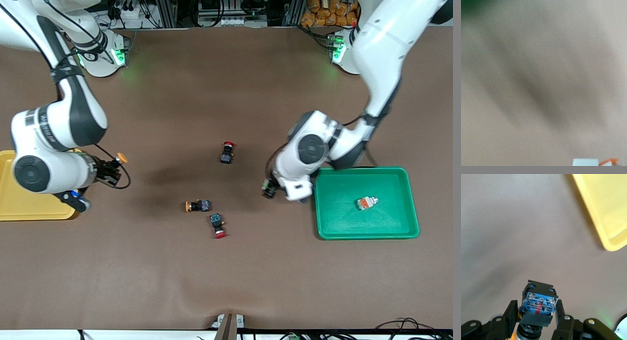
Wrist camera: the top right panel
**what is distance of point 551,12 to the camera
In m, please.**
0.193 m.

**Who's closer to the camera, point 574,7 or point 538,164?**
Point 574,7.

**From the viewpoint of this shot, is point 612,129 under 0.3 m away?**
Yes.

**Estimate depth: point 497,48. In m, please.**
0.208 m.

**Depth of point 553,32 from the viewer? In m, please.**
0.196 m.

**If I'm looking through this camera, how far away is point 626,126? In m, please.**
0.203 m.

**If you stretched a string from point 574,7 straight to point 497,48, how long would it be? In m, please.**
0.066 m.

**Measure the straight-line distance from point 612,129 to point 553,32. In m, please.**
0.090 m.

